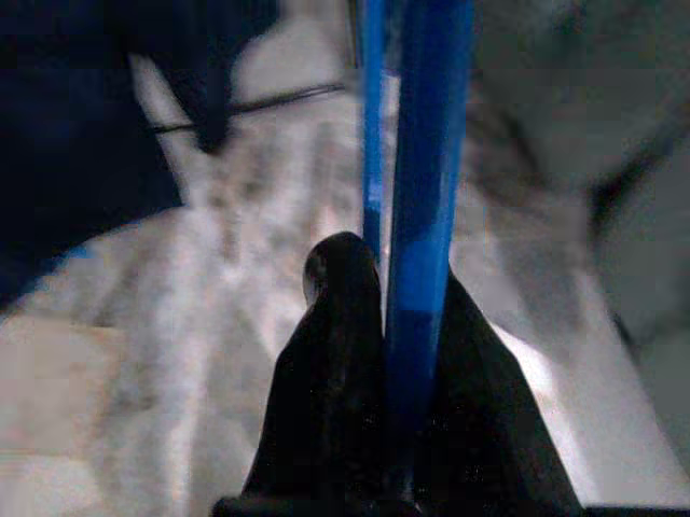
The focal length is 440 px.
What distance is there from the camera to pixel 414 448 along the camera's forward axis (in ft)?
0.198

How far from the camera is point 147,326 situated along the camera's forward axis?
2.512 feet

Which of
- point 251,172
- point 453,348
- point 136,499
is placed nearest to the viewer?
point 453,348

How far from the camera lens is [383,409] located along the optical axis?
0.060 metres

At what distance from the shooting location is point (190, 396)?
720mm

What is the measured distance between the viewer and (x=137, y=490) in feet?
2.208

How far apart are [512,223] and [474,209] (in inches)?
2.95

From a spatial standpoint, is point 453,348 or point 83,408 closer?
point 453,348

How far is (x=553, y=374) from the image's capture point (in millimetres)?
727

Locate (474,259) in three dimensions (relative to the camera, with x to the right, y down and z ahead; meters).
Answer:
(0.242, 0.010, 0.796)

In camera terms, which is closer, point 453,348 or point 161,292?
point 453,348

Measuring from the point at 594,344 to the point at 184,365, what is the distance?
0.705 meters

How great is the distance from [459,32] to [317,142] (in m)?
0.860

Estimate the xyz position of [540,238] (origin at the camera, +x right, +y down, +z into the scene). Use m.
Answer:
(0.371, -0.028, 0.812)

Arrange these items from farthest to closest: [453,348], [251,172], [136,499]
[251,172], [136,499], [453,348]

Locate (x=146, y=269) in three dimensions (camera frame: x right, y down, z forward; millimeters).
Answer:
(-361, 30, 800)

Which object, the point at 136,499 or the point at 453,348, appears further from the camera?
the point at 136,499

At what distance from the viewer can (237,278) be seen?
2.585 ft

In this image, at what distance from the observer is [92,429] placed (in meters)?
0.714

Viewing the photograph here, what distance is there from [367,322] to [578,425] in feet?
2.558

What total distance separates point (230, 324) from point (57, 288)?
334 mm

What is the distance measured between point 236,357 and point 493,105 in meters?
0.721

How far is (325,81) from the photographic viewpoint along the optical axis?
0.935 meters
